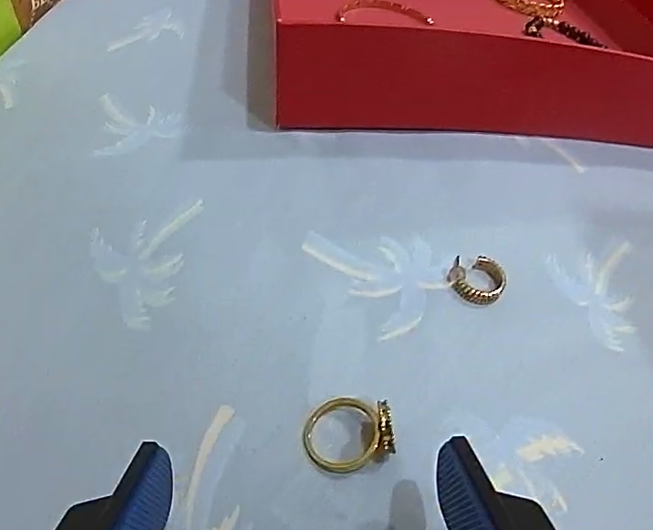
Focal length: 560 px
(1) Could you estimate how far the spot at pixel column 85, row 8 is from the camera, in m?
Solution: 0.303 m
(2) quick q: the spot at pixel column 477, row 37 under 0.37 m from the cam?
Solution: yes
